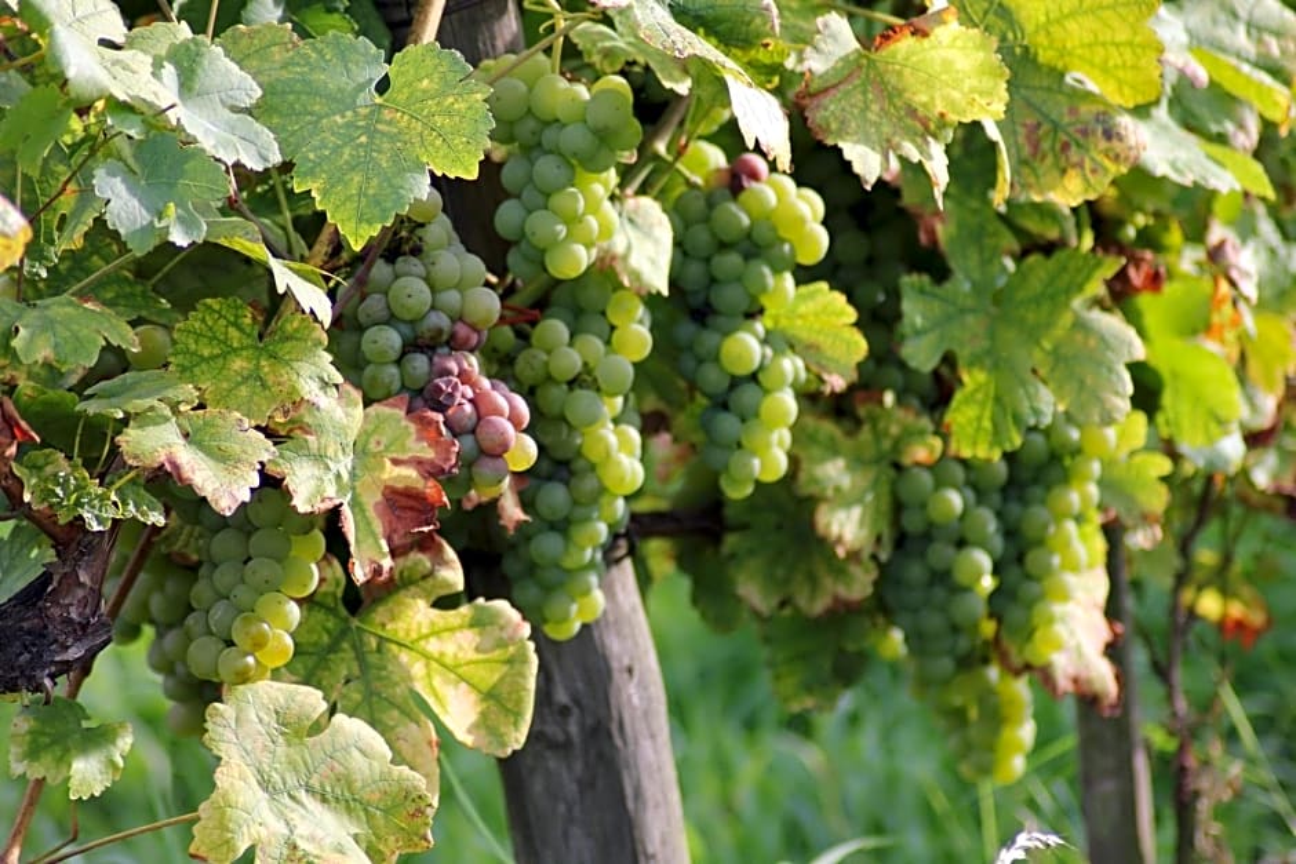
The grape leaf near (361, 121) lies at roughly 88.4 centimetres from the camera.
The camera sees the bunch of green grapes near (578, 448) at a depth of 103.4 centimetres.
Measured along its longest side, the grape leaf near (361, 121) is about 10.2 centimetres.
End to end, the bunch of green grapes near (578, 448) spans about 15.7 centimetres.
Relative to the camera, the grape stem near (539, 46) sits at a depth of 95.9 centimetres.
